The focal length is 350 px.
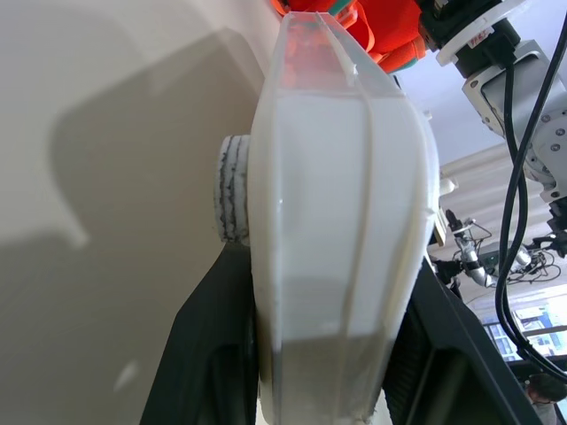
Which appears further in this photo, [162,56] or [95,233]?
[162,56]

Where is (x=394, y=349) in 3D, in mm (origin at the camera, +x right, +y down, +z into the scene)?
(22, 27, 69)

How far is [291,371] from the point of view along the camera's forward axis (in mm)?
66

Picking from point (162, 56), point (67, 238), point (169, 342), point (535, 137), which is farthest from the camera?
point (535, 137)

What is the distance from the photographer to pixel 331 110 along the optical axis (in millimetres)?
59

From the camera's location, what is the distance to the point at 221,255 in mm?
79

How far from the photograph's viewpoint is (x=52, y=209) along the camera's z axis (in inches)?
3.46

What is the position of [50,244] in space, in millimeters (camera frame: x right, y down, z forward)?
(-57, 7, 85)

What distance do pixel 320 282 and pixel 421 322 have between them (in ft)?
0.066

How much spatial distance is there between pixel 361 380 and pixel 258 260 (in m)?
0.033

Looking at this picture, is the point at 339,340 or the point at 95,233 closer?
the point at 339,340

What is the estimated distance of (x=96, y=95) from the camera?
0.111m

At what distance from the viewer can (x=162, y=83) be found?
140mm

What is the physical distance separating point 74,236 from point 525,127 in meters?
0.281

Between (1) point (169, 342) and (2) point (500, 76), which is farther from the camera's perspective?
(2) point (500, 76)

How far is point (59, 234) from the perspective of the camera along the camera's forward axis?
8.7cm

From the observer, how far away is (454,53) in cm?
25.1

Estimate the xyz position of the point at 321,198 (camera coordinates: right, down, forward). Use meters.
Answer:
(0.006, -0.002, 0.056)

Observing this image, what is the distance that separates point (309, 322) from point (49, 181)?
0.076 m

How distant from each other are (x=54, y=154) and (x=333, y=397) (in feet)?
0.304

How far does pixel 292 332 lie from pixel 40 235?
6.6 cm

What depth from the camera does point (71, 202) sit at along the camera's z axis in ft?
0.303

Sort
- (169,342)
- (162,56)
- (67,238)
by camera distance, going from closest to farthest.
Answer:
1. (169,342)
2. (67,238)
3. (162,56)
